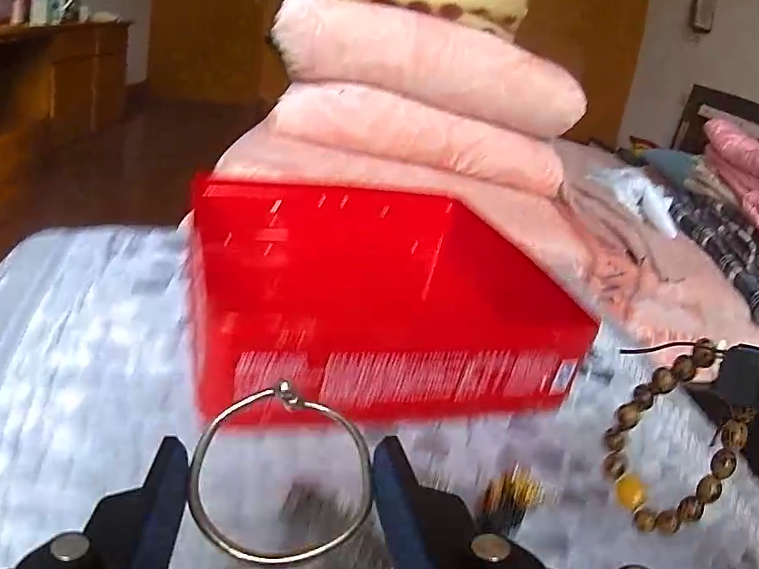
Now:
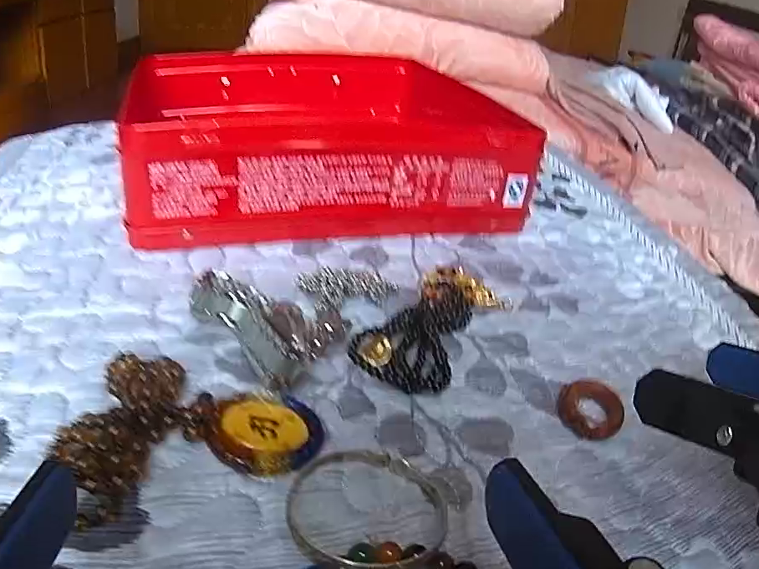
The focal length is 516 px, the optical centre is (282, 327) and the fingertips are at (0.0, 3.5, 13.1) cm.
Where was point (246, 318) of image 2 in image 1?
[336, 537]
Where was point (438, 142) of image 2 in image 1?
[507, 337]
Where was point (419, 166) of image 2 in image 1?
[488, 362]
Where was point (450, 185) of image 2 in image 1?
[510, 377]
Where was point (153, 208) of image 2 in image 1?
[234, 395]
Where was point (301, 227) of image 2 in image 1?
[370, 415]
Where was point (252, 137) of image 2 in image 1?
[340, 335]
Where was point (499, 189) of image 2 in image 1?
[551, 375]
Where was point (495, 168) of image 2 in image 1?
[552, 359]
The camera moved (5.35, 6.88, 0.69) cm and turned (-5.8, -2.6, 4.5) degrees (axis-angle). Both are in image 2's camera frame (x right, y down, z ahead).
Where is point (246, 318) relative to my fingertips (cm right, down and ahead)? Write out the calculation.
Match in image 1: (336, 537)
Lens distortion: too large to triangulate
Estimated depth ≈ 20.5 cm
Right of the camera = (x - centre x) × depth / focal length = (246 - 282) × 20.5 / 516 = -1.4 cm
Down from the camera = (y - centre y) × depth / focal length = (318 - 327) × 20.5 / 516 = -0.4 cm
From the fingertips = (right, down, depth) - fingertips = (-1.4, -0.4, 20.5) - (0.0, 3.5, 13.1) = (-1.4, -3.9, 7.4) cm
Between the fingers? no
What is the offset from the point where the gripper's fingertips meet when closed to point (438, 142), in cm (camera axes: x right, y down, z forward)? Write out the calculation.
Match in image 1: (507, 337)
Lens distortion: too large to triangulate
Estimated depth ≈ 25.0 cm
Right of the camera ≈ 8.2 cm
Down from the camera ≈ -9.8 cm
From the fingertips = (right, down, depth) - fingertips = (8.2, -9.8, 25.0) - (0.0, 3.5, 13.1) = (8.2, -13.3, 11.9) cm
Between the fingers? no
